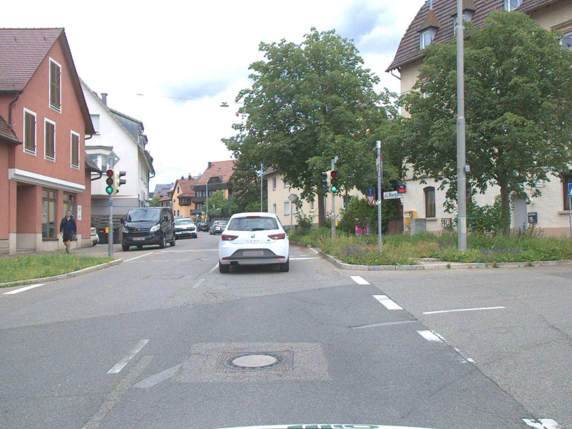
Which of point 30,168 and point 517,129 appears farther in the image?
point 30,168

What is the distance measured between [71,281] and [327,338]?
845cm

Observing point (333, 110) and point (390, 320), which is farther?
point (333, 110)

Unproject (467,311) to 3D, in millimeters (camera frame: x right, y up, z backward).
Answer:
(2629, -1334, -8295)

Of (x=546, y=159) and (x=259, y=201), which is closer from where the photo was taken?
(x=546, y=159)

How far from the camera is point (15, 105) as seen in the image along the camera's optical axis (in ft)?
73.3

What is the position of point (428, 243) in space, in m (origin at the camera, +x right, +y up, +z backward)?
(4.38, -0.86, -17.57)

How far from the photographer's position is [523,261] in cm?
1582

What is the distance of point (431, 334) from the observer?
688 centimetres

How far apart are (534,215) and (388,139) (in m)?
12.6

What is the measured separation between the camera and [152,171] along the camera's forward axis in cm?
5274

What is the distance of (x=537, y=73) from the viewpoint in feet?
62.5

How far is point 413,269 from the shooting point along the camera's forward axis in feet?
46.5

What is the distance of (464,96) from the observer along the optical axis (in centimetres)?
2040

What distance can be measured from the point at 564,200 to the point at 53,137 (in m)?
24.5

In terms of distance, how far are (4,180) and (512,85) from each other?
1867 centimetres

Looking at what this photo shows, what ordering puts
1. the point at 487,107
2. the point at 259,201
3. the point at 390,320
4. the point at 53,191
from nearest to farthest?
the point at 390,320, the point at 487,107, the point at 53,191, the point at 259,201

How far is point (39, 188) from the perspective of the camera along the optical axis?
2469cm

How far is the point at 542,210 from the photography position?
96.5 feet

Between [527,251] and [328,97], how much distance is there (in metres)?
14.4

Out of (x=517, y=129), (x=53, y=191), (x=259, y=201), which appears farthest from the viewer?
(x=259, y=201)

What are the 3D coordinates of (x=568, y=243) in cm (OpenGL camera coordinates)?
(837, -83, -1684)

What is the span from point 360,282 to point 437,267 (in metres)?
3.57
